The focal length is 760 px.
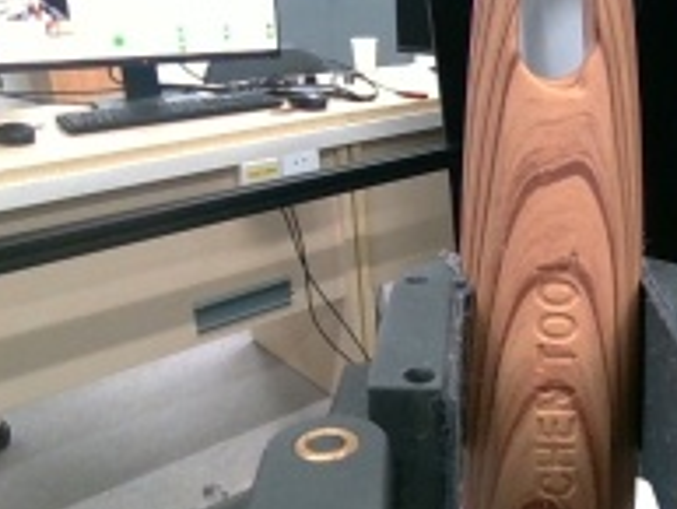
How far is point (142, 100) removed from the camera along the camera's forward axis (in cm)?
170.1

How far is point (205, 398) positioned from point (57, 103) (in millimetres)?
738

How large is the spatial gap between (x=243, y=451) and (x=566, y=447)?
1663 mm

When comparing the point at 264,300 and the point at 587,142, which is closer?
the point at 587,142

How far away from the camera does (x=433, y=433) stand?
0.08 m

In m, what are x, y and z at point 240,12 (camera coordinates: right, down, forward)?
(-0.202, -0.520, 1.706)

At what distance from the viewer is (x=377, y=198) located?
1.63 metres

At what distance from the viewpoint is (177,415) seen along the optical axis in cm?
184.1

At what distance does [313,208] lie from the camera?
156.3 cm

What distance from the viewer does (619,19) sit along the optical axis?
0.302 feet

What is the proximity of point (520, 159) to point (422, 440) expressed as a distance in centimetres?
3.8

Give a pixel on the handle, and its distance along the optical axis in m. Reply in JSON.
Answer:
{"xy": [552, 159], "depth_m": 0.092}

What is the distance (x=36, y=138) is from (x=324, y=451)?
4.864ft

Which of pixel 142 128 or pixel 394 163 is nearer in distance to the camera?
pixel 394 163

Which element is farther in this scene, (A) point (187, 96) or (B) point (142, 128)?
(A) point (187, 96)

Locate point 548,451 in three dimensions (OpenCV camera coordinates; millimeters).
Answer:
(26, 25, 92)

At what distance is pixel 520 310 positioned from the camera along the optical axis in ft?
0.30

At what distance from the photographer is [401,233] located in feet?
5.54
